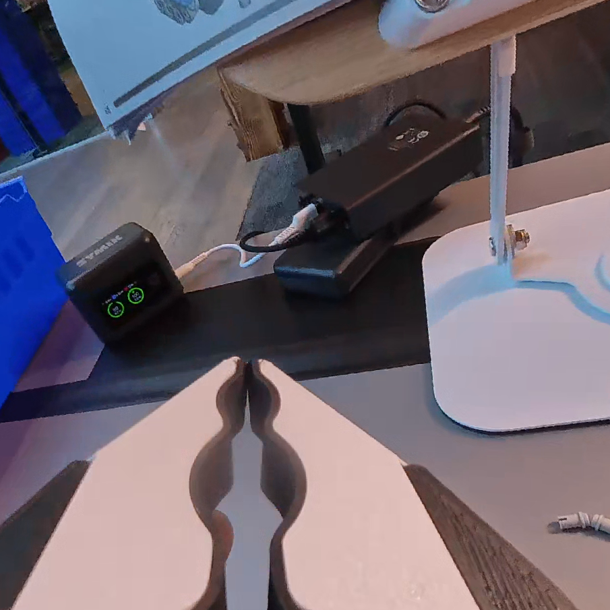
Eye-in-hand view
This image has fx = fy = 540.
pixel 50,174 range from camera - 383.8cm
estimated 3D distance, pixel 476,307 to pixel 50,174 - 408.3cm
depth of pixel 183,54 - 19.9cm
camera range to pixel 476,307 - 30.7cm
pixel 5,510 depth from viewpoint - 29.8cm
